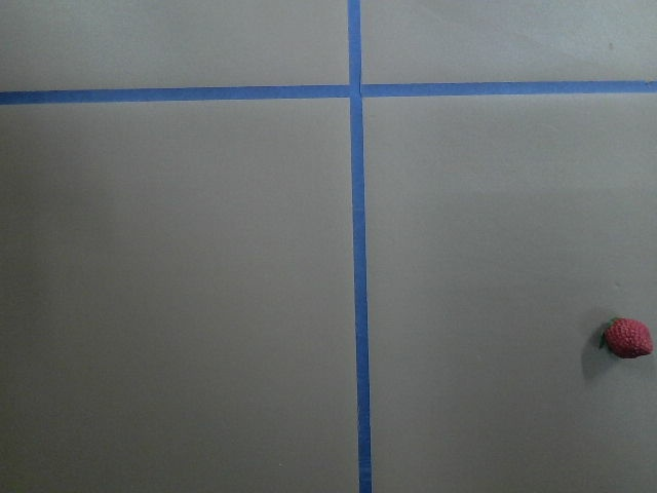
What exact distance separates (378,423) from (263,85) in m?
0.279

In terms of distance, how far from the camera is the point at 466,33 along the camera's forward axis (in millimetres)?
373

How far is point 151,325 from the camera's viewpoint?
0.372 metres

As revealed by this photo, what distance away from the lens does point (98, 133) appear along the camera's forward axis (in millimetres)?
369

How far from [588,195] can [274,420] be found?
305 mm

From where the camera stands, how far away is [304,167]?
0.372 metres

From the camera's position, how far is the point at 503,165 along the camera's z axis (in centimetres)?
37.5

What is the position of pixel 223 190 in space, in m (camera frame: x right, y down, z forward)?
(-0.082, -0.046, 0.371)

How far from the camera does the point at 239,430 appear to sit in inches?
14.76

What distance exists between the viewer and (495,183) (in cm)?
37.5

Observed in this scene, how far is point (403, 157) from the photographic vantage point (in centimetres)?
37.3

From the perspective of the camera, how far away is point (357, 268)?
0.374 m

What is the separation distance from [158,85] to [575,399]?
1.345 feet

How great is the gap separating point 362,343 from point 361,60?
0.726ft

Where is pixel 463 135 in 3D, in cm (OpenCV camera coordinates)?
(10.5, -8.9, 37.4)

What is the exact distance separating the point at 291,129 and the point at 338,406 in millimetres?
219

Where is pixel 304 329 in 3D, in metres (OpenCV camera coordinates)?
(-0.019, 0.063, 0.374)

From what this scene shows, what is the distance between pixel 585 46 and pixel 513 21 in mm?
61
